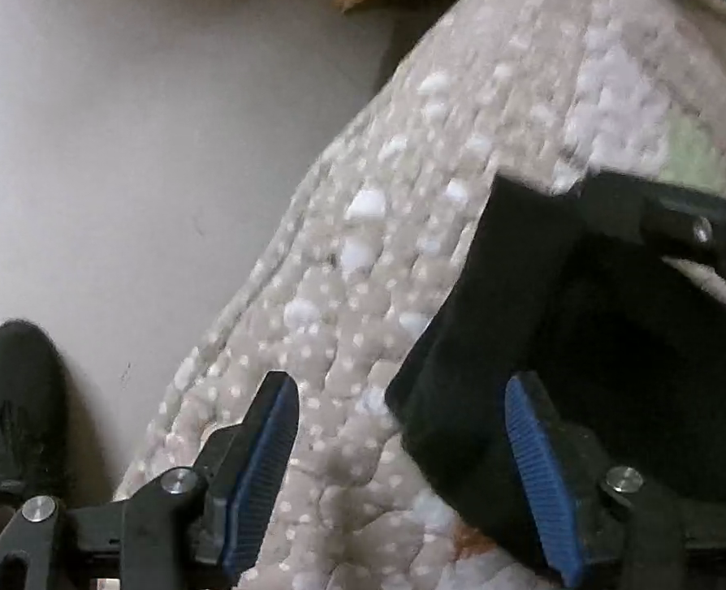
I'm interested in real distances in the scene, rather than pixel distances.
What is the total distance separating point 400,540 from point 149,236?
1.299ft

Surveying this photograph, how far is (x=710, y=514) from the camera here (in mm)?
61

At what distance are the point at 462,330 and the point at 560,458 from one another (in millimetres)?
64

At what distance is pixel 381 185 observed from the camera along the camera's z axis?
20.1 cm

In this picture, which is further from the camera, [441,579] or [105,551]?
[441,579]

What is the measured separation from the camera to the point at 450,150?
0.680ft

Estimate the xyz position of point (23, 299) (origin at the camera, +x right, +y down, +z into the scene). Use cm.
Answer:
(-30.6, 1.1, 37.5)

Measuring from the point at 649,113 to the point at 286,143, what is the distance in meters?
0.389

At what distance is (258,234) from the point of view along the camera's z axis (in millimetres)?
500

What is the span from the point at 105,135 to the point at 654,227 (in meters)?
0.492

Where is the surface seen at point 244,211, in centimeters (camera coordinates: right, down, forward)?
(-12.1, -8.4, 49.7)

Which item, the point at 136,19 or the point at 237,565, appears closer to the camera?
the point at 237,565

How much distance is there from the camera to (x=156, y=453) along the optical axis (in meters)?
0.152

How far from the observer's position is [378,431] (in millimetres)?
152

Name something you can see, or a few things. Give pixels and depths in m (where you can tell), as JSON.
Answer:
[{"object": "black pants", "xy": [639, 396]}, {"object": "pale tiled floor", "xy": [41, 94], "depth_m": 0.410}, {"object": "quilted bed cover", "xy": [486, 160]}]

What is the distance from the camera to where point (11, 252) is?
14.79 inches

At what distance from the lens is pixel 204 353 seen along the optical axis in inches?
6.61

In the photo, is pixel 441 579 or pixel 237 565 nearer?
pixel 237 565
